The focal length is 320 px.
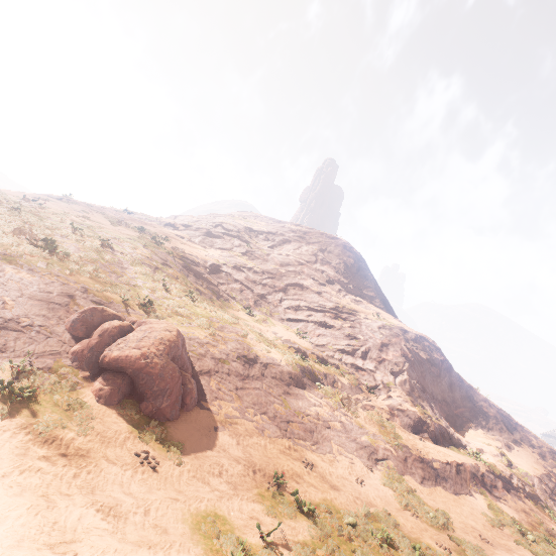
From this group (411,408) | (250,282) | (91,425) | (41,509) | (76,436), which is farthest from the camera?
(250,282)

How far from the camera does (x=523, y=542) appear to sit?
15.0m

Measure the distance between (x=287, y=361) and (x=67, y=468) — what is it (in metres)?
12.5

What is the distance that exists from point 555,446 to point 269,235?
8770 centimetres

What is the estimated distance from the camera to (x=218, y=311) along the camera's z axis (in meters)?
21.0

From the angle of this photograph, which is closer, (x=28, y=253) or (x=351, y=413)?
(x=28, y=253)

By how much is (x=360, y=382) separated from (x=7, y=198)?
85.8 feet

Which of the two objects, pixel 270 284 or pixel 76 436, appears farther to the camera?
pixel 270 284

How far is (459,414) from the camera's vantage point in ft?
102

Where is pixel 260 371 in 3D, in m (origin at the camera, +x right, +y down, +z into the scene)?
(-0.91, 5.04, 17.18)

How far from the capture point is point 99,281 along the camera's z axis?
1658cm

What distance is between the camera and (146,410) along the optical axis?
11.2m

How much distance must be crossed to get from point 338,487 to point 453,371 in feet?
91.5

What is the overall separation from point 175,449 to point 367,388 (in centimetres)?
1640

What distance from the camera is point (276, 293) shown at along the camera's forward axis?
32105 millimetres

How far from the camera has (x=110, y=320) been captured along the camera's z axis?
1331cm

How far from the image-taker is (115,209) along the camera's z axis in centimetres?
3533

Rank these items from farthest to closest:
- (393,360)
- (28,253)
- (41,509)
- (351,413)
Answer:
(393,360)
(351,413)
(28,253)
(41,509)

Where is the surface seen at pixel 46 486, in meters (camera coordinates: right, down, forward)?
(-5.14, 4.66, 7.13)

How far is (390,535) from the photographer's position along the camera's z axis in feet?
35.0

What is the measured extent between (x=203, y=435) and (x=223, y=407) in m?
2.09

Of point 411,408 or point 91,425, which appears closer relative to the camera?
point 91,425

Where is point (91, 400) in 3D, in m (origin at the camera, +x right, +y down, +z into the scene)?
(-6.12, 4.02, 10.56)
